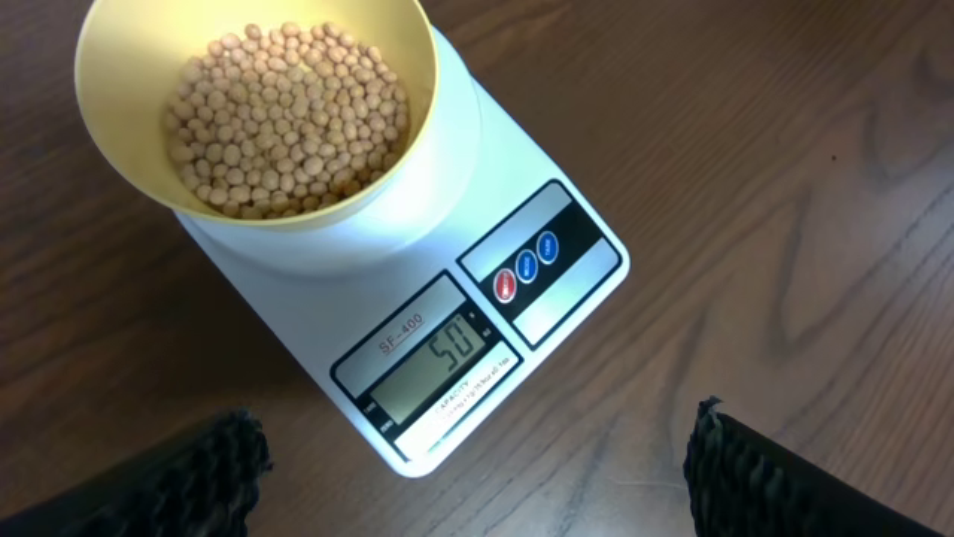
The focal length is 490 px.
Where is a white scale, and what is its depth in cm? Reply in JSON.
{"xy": [422, 299], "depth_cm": 21.7}
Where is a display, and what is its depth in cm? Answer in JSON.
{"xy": [452, 348], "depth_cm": 21.7}
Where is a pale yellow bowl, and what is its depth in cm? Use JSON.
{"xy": [143, 35], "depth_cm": 17.0}
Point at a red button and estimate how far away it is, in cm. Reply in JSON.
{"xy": [504, 281], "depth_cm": 22.8}
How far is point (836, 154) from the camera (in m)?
0.31
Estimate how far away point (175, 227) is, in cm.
22.8
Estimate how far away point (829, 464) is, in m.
0.25
